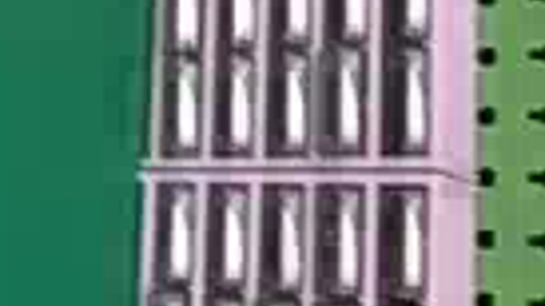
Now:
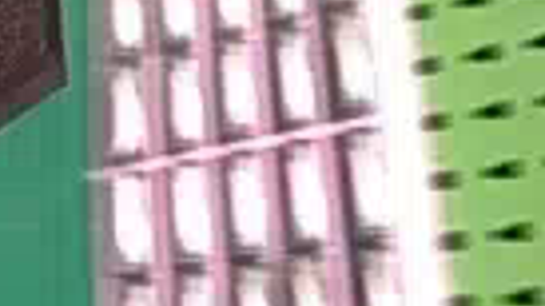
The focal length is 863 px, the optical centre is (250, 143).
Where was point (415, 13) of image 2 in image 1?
out of view
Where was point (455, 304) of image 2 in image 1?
[480, 114]
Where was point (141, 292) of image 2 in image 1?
[193, 69]
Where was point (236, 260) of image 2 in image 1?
[281, 48]
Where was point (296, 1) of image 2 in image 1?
out of view
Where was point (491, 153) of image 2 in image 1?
out of view
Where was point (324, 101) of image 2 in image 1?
out of view
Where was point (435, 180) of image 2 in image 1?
out of view
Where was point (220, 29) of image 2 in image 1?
out of view
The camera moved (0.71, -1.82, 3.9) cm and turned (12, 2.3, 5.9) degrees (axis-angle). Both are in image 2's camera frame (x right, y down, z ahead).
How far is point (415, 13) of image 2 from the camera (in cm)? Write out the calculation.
In image 1: out of view, so can't triangulate
Estimated depth ≈ 73.3 cm
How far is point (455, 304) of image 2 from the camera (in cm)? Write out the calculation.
In image 1: (480, 114)
Lens distortion: small
Corrected for the turn = (480, 114) rotated by (-12, -2.3, -5.9) degrees = (451, 273)
Shift in y = 273 − 304 = -31 px
Pixels from centre = 273 − 143 = 130 px
Depth = (focal length × move down − pixels from centre × move ahead) ÷ shift = (863 × (-1.82) − 130 × 3.9) ÷ (-31) = (-1570.66 − 507) ÷ (-31) = -2077.66 ÷ (-31) = 67.0 cm
